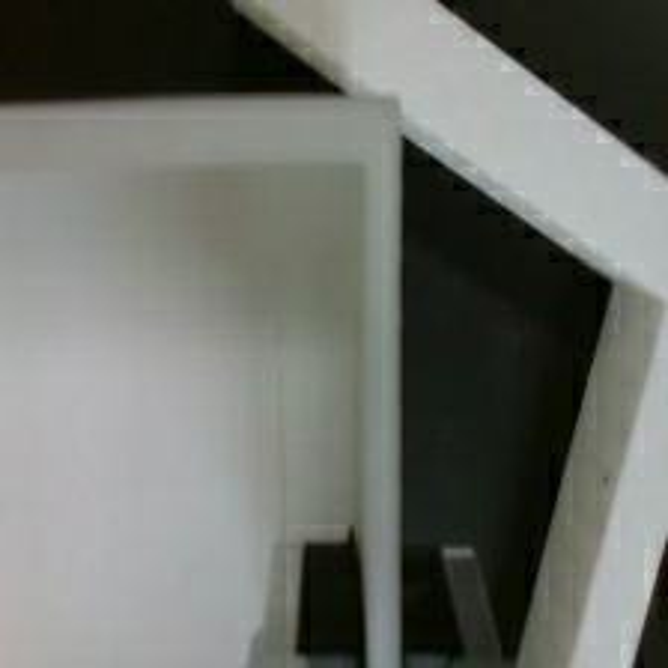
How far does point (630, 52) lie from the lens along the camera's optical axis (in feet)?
0.558

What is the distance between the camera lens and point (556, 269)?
0.178 m

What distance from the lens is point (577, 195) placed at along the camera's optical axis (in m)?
0.148

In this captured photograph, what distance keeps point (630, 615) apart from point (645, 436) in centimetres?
3.5

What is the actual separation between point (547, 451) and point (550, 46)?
85mm

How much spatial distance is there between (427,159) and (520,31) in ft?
0.133

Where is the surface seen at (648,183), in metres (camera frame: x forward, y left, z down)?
(0.148, -0.097, -0.026)

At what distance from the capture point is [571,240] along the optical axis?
153mm

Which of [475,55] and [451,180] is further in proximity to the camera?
[451,180]

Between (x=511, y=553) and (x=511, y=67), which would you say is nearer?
(x=511, y=67)

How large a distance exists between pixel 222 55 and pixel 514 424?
134 mm

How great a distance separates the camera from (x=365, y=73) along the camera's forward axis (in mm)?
143

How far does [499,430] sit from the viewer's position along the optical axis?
7.20 inches

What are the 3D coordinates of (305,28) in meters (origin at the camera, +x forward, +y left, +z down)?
(0.143, 0.010, -0.051)

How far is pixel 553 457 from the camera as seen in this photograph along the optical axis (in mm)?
184

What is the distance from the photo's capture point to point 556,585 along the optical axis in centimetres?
17.6

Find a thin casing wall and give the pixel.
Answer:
(380, 359)
